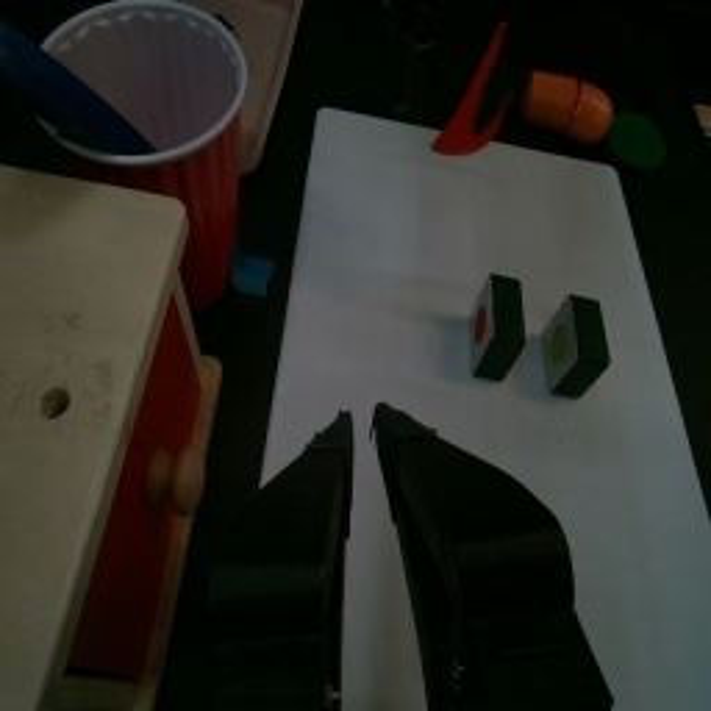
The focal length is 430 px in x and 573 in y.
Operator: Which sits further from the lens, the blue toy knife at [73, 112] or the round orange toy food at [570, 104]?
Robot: The round orange toy food.
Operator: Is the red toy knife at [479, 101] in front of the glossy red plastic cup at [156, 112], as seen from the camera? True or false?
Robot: False.
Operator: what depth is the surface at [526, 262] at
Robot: About 31.3 cm.
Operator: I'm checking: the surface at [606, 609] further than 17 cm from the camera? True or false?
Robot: True.
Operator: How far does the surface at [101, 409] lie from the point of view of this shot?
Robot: About 13.6 cm.
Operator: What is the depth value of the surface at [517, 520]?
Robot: About 7.5 cm.
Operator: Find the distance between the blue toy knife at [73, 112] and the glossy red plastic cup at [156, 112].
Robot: About 10.4 cm.
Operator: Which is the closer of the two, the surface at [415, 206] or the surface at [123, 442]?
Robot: The surface at [123, 442].
